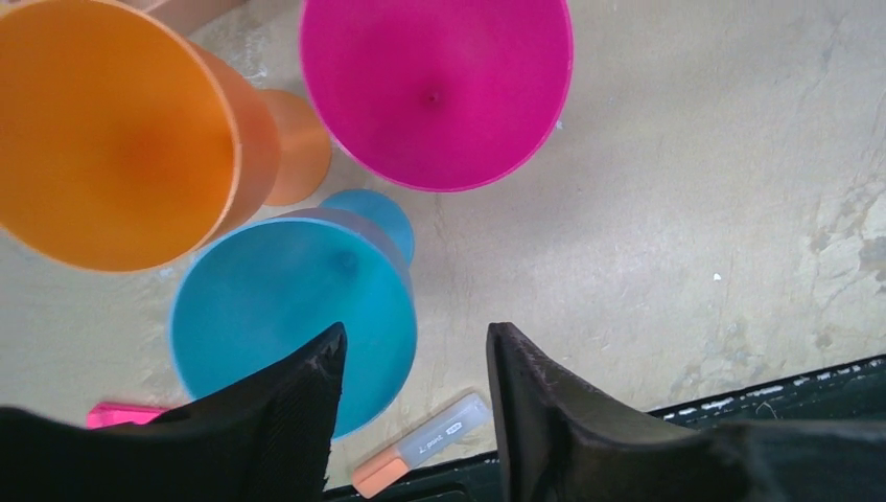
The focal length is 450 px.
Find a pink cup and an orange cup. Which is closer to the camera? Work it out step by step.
Pink cup: pixel (438, 75), depth ≈ 23.2 cm
Orange cup: pixel (148, 149), depth ≈ 20.1 cm
Compare the depths: 20.1 < 23.2
Closer to the camera: orange cup
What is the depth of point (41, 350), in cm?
31.6
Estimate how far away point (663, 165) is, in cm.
31.2
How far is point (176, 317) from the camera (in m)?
0.148
